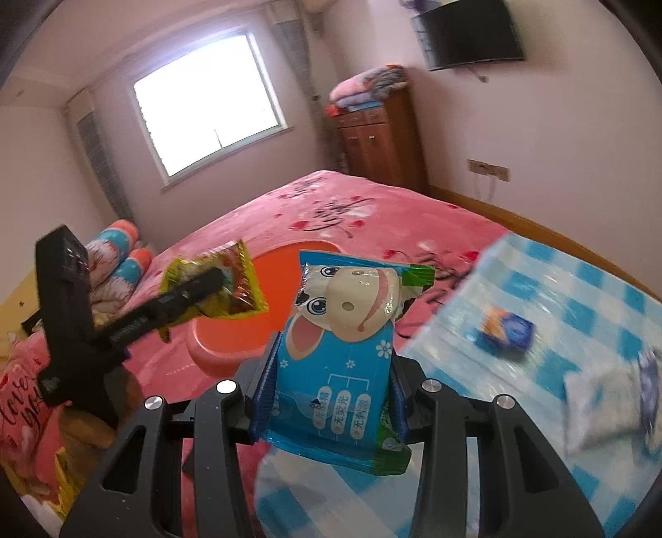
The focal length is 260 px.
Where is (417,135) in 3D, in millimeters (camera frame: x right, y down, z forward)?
(678, -1116, 1754)

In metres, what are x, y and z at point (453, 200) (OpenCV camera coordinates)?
(0.959, -0.585, 1.816)

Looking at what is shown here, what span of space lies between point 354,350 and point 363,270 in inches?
1.45

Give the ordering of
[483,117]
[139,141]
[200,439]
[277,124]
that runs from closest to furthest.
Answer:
[200,439], [483,117], [139,141], [277,124]

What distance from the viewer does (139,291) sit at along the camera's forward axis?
1.119 m

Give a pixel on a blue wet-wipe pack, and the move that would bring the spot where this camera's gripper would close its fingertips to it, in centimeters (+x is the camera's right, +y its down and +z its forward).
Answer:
[344, 352], offset (0.3, -0.7, -3.6)

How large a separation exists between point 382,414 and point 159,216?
2845mm

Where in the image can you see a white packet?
[600,397]

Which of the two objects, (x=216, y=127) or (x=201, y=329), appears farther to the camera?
(x=216, y=127)

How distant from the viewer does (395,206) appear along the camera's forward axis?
2.856 ft

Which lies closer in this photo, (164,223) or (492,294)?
(492,294)

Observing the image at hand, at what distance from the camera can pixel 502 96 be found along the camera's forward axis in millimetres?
925

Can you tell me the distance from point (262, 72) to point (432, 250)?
2.660 metres

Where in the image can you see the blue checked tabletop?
[559,290]

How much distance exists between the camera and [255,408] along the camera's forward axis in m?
0.070

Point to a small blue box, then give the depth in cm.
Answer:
(507, 331), 25.5 cm

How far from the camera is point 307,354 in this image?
0.095 m

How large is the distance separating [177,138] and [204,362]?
2744 millimetres

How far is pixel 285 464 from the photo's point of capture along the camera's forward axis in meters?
0.224

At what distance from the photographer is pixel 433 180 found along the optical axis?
1935 millimetres

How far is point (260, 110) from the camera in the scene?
7.390ft
